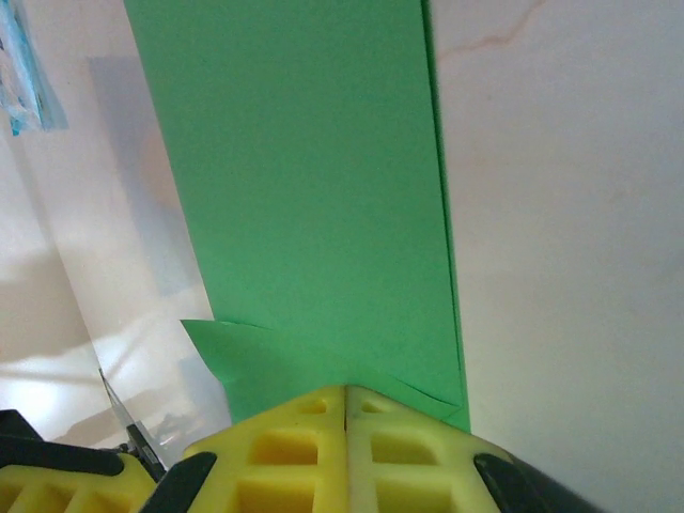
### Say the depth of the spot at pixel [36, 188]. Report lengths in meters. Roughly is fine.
0.62

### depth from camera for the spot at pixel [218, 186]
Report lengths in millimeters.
113

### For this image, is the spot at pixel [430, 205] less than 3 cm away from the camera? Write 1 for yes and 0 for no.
0

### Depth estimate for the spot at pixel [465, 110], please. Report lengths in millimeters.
52

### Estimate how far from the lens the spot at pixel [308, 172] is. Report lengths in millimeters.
82

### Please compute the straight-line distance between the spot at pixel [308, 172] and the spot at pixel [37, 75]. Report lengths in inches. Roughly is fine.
12

